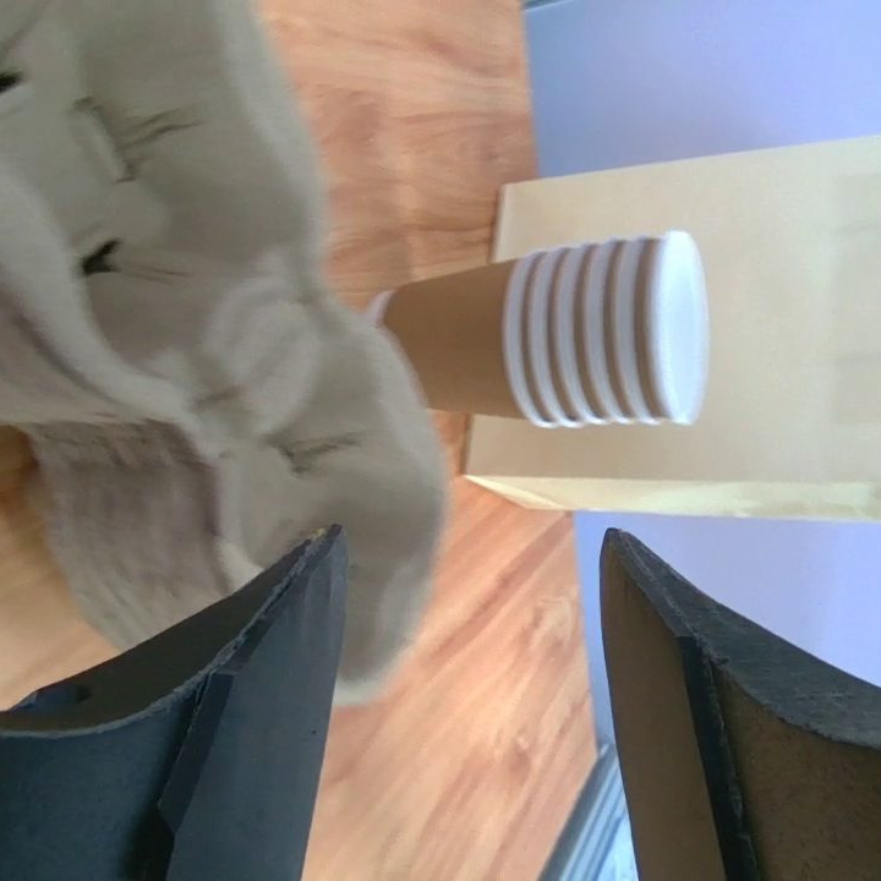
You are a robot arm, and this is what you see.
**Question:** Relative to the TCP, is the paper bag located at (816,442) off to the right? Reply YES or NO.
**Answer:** YES

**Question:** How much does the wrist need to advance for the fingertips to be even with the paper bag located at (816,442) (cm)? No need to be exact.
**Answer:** 19

